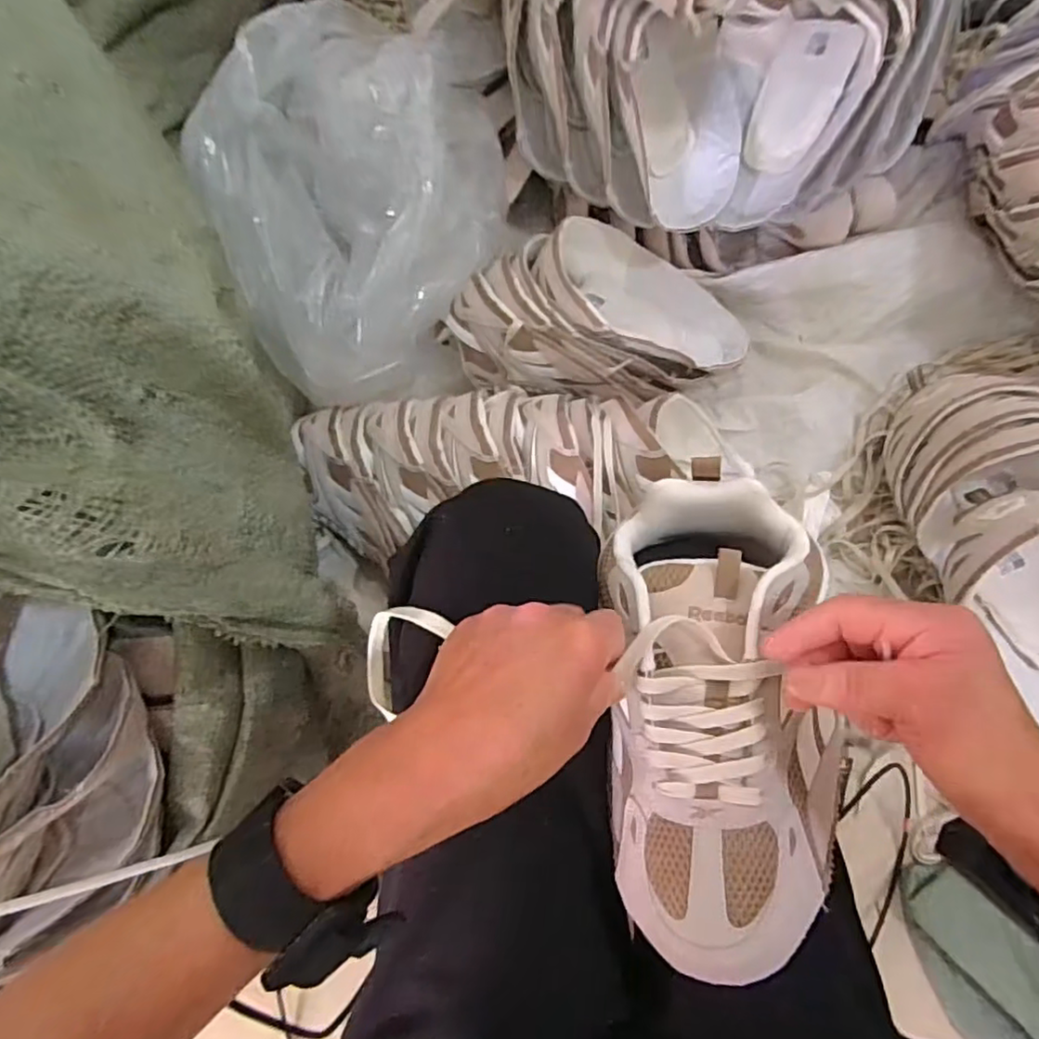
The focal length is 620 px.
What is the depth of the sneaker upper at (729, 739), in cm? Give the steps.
Opposite edges: (716, 481), (733, 987)
True size ≈ 25.9 cm
Size in the image = √((733 − 716)² + (987 − 481)²) = 506 px
Distance from the camera = focal length × true size / size in the image = 620 × 25.9 / 506 = 31.7 cm
